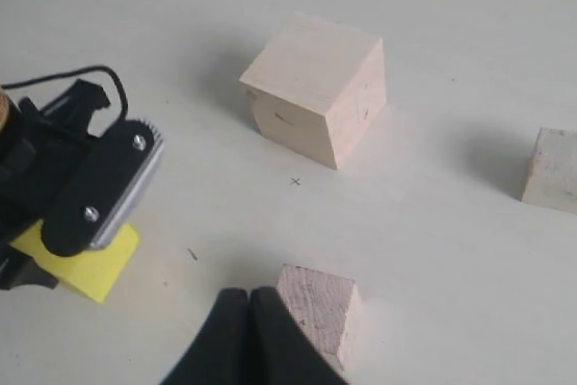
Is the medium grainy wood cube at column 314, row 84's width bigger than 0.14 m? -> nope
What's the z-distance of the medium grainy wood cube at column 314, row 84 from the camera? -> Looks like 37.6 cm.
